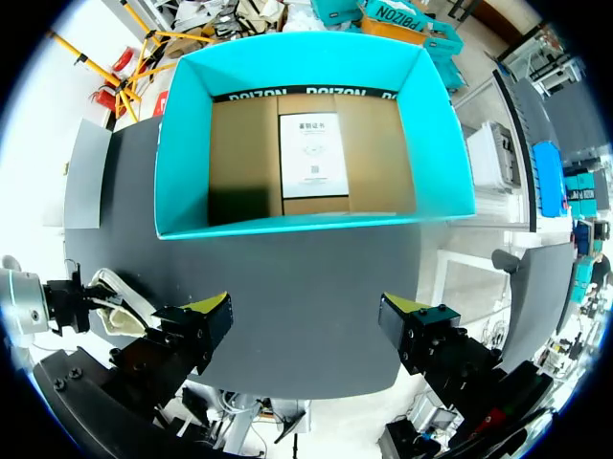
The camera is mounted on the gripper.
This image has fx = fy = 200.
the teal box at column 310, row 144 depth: 34.6 cm
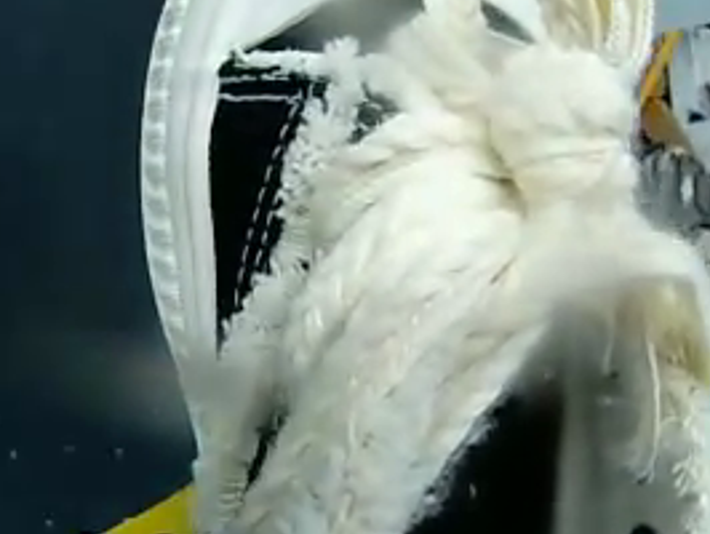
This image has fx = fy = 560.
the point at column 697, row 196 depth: 152.3 cm
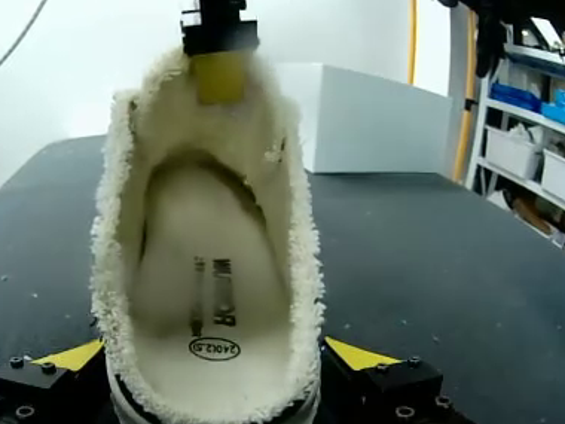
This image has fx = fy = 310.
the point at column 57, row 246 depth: 18.1 cm
